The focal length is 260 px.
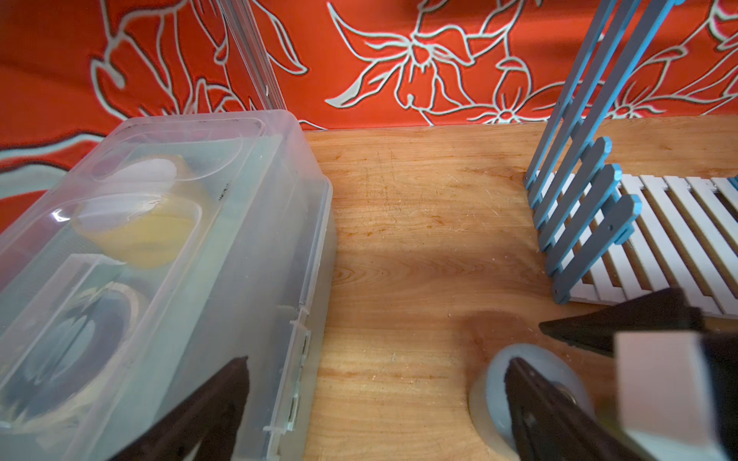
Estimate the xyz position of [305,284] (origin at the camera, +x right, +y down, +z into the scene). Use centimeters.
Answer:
(-6.6, 5.6, 24.8)

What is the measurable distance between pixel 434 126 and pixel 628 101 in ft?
1.250

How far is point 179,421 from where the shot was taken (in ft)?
0.214

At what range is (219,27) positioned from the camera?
409mm

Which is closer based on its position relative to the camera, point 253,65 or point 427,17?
point 427,17

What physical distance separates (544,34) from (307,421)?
0.638 metres

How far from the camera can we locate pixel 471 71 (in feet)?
1.629

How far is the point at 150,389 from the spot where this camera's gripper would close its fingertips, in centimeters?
12.4

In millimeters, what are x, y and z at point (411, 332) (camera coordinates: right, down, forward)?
(47, 127, 320)

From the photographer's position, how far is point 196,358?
15.0 centimetres

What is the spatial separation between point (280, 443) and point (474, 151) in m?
0.495

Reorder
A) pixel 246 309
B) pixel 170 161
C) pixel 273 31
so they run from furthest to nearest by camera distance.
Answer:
pixel 273 31 > pixel 170 161 > pixel 246 309

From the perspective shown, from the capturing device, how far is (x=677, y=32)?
0.433 meters

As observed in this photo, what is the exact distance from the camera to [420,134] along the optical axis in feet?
1.788

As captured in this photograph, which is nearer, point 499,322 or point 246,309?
point 246,309

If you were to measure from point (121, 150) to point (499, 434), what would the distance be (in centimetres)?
42.0

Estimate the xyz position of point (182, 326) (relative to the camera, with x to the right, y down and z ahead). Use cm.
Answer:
(-11.0, 5.6, 14.8)

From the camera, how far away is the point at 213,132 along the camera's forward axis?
0.230m

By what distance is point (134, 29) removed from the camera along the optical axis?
307mm

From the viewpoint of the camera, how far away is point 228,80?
0.442 meters

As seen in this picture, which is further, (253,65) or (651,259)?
(253,65)

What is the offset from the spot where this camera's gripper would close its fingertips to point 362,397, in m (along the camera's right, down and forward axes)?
(-0.012, 0.131, 0.190)

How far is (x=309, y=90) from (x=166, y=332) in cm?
51.7

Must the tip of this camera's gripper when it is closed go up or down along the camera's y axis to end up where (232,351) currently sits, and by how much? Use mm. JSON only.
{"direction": "down", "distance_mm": 32}

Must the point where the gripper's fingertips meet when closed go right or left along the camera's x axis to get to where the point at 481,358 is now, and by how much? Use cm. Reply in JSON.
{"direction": "right", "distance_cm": 12.4}

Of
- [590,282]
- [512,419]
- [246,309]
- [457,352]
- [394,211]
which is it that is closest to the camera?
[512,419]

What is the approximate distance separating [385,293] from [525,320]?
6.86 inches
